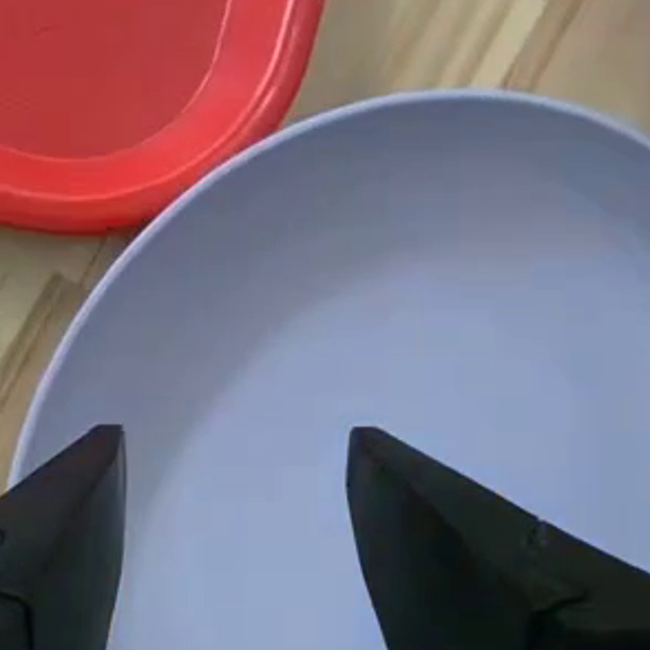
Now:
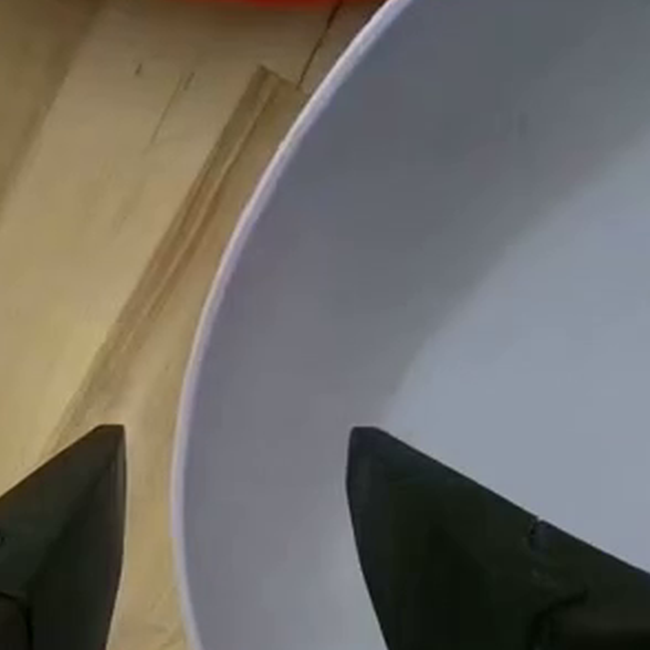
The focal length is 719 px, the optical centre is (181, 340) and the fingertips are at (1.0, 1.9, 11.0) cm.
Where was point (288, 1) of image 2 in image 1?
[72, 235]
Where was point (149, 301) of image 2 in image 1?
out of view
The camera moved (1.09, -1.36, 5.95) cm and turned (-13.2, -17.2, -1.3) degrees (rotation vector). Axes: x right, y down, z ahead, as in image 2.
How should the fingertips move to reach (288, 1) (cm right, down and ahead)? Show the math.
Match in image 1: (72, 235)
Lens distortion: too large to triangulate
Depth by eye ≈ 12.3 cm
Right of the camera = (x − centre x) × depth / focal length = (288 − 181) × 12.3 / 719 = 1.8 cm
Down from the camera = (y − centre y) × depth / focal length = (1 − 340) × 12.3 / 719 = -5.8 cm
From the fingertips = (right, down, depth) − fingertips = (1.8, -5.8, 12.3) − (1.0, 1.9, 11.0) = (0.8, -7.7, 1.3) cm
Is that point where the fingertips would close? no
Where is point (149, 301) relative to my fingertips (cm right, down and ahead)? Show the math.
Match in image 1: out of view, so can't triangulate
Depth by eye ≈ 15.8 cm
Right of the camera = (x − centre x) × depth / focal length = (149 − 181) × 15.8 / 719 = -0.7 cm
Down from the camera = (y − centre y) × depth / focal length = (301 − 340) × 15.8 / 719 = -0.9 cm
From the fingertips = (right, down, depth) − fingertips = (-0.7, -0.9, 15.8) − (1.0, 1.9, 11.0) = (-1.7, -2.8, 4.8) cm
Is that point where the fingertips would close? no
